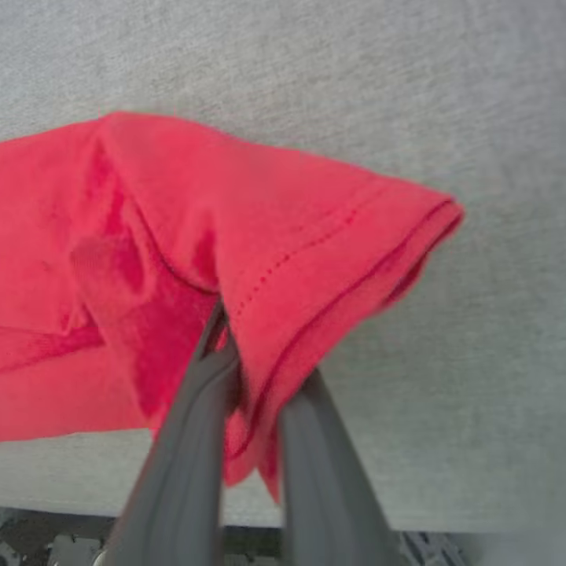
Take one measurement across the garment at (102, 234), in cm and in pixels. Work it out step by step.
Physical size: about 14.0 cm
Edges: (101, 429), (104, 117)
Size in the image = sqrt((104 - 101)^2 + (429 - 117)^2) = 312 px
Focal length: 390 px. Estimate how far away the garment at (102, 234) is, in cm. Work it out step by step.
Depth = focal length * physical size / size in the image = 390 * 14.0 / 312 = 17.5 cm
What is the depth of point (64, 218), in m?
0.174
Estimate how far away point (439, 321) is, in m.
0.129
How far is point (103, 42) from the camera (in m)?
0.169
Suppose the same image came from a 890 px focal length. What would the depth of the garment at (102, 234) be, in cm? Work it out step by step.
Depth = focal length * physical size / size in the image = 890 * 14.0 / 312 = 39.9 cm
